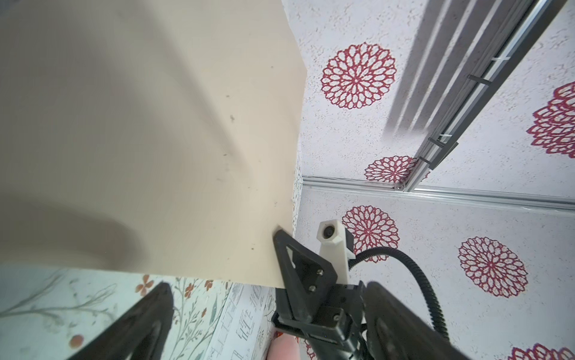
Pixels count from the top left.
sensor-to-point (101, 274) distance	119 mm.
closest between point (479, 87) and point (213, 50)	Point (213, 50).
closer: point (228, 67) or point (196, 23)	Point (196, 23).
